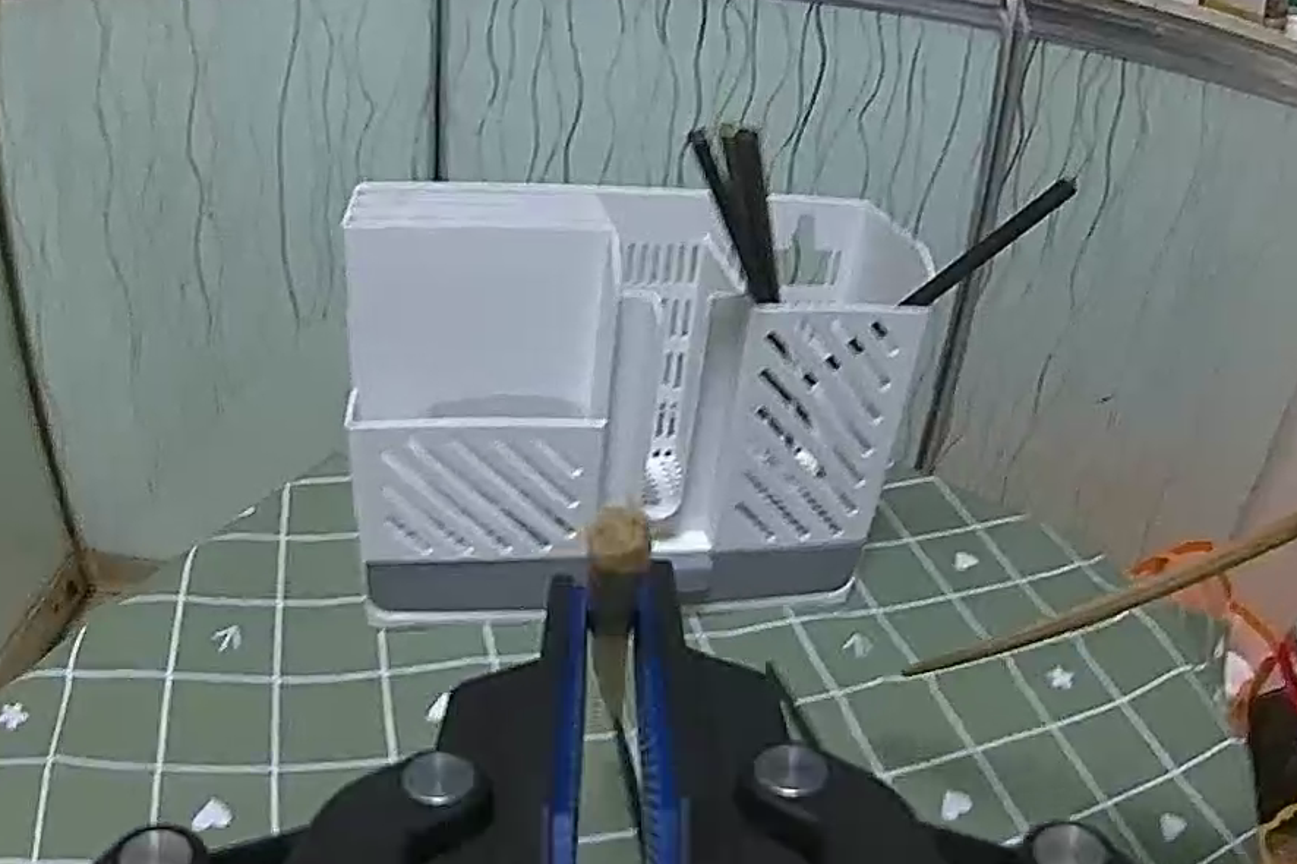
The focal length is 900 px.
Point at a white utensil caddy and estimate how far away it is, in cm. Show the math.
Location: (557, 358)
Endpoints: (350, 398), (908, 398)
Apparent size = 908 - 350 = 558 px
Physical size ≈ 23.6 cm
Depth = focal length * physical size / apparent size = 900 * 23.6 / 558 = 38.1 cm
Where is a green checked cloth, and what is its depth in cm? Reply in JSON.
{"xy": [223, 694], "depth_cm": 34.4}
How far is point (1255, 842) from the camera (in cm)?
28.6
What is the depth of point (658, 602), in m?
0.11
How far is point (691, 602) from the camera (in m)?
0.41
